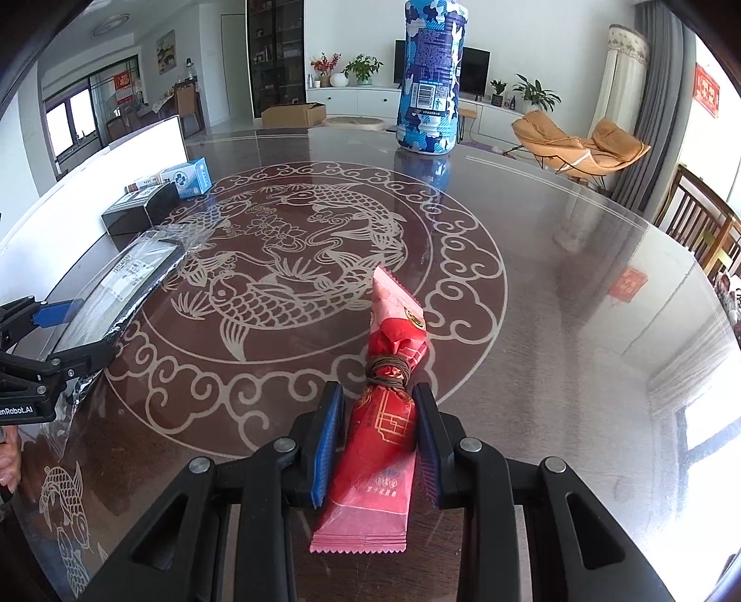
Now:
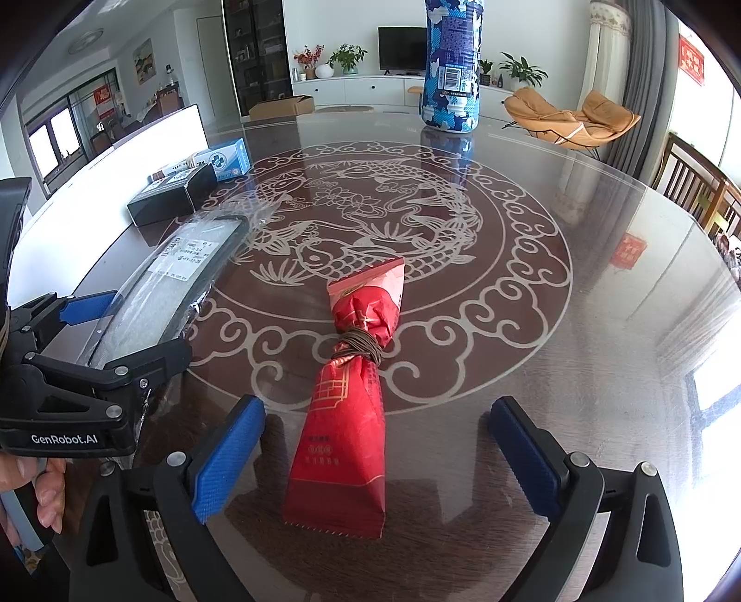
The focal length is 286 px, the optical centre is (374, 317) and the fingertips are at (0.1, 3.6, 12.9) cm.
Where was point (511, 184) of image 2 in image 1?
[465, 214]
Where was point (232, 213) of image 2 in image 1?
[175, 237]
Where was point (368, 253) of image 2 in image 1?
[268, 292]
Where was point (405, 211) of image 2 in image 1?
[324, 245]
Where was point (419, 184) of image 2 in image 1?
[354, 214]
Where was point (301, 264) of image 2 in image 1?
[209, 297]
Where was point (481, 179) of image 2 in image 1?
[429, 208]
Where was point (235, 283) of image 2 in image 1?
[159, 308]
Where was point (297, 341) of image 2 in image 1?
[183, 374]
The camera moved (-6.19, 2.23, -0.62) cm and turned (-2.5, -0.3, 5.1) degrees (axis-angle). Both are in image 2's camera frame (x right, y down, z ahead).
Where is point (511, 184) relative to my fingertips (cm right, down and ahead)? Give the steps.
Same point in image 1: (465, 214)
Lens distortion: too large to triangulate
Depth ~ 23.4 cm
Right of the camera ~ 13.5 cm
Down from the camera ~ -13.1 cm
Offset = (right, down, depth) - fingertips = (13.5, -13.1, 23.4) - (0.1, 3.6, 12.9) = (13.4, -16.7, 10.5) cm
If I closed now, would that point be between the fingertips? no
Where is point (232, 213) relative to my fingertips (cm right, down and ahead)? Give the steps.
Same point in image 1: (175, 237)
Lens distortion: too large to triangulate
Depth ~ 21.4 cm
Right of the camera ~ -12.3 cm
Down from the camera ~ -9.0 cm
Offset = (right, down, depth) - fingertips = (-12.3, -9.0, 21.4) - (0.1, 3.6, 12.9) = (-12.4, -12.6, 8.5) cm
If I closed now, would that point be between the fingertips? no
